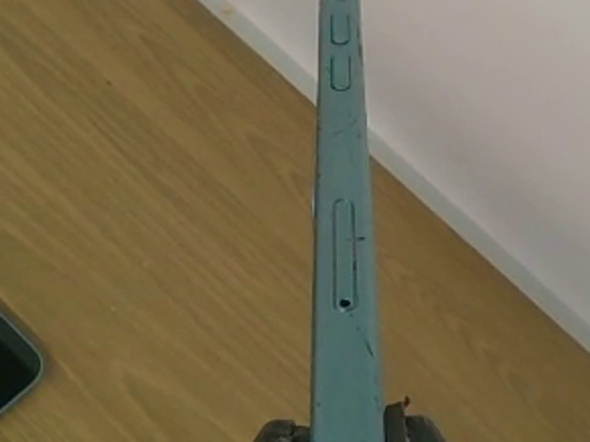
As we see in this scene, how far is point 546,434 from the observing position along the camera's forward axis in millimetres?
474

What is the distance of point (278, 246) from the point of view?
46.2 cm

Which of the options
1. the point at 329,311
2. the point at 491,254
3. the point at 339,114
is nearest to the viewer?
the point at 329,311

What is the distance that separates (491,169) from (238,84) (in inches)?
6.91

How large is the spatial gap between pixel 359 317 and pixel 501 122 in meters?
0.425

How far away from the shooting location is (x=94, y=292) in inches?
15.82

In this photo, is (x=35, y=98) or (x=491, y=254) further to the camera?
(x=491, y=254)

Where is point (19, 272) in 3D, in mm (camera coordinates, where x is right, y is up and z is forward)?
(-132, -25, 391)

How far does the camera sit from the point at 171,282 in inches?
16.60

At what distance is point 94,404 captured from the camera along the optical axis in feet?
1.229

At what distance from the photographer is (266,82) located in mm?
524

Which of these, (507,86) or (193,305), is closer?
(193,305)

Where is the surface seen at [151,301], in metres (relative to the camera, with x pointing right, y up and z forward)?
(-0.073, -0.041, 0.412)

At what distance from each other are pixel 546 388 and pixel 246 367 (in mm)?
200

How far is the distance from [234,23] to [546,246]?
0.861 ft

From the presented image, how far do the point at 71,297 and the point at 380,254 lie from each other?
0.614ft

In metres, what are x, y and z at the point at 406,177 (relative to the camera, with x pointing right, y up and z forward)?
(0.077, 0.030, 0.539)

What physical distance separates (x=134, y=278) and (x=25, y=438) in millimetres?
95

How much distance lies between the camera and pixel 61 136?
43.8 cm

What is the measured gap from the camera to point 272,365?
42.2cm

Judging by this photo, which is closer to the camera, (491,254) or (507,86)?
(507,86)

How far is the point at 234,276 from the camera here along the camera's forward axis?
0.440m

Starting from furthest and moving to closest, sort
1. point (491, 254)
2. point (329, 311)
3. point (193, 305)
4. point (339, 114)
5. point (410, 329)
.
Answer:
point (491, 254) > point (410, 329) > point (193, 305) > point (339, 114) > point (329, 311)
